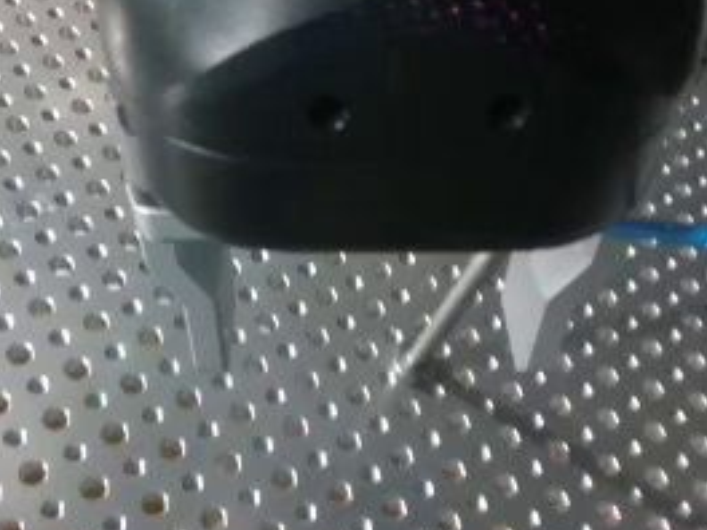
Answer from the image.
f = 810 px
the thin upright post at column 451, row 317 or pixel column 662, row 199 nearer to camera The thin upright post at column 451, row 317.
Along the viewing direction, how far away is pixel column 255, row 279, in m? 0.320 m.
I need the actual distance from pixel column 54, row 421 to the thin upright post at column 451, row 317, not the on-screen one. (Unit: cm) 14.1 cm.
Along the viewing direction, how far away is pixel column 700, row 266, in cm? 38.7 cm.
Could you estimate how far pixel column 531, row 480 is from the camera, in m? 0.303 m.
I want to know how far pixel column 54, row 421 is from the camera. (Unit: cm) 27.2 cm.
